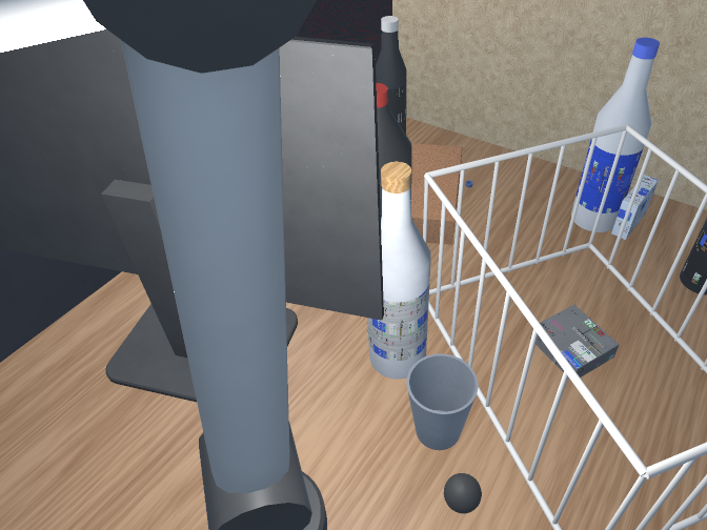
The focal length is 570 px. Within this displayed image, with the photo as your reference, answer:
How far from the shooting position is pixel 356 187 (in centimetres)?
52.3

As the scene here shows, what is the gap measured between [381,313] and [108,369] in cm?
38.4

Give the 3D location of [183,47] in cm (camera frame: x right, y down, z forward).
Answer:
(-6.2, -8.0, 21.6)

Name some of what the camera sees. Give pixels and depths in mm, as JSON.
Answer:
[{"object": "box", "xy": [578, 341], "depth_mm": 731}]

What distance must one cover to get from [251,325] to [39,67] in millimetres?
362

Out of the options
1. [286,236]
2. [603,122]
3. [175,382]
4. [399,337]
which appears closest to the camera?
[286,236]

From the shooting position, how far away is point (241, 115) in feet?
0.845

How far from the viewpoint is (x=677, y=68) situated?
1.013 meters

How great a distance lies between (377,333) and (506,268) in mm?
275

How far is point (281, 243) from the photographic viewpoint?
333 mm

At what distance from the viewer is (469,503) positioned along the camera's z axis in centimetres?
59.1

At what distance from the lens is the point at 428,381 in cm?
66.7

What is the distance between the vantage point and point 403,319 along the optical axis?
65.9 centimetres

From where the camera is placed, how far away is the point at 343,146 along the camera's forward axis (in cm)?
49.6

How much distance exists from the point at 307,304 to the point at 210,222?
38.2 cm

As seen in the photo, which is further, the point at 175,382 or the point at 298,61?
the point at 175,382

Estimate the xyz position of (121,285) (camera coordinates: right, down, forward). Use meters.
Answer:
(-0.352, 0.031, 0.898)
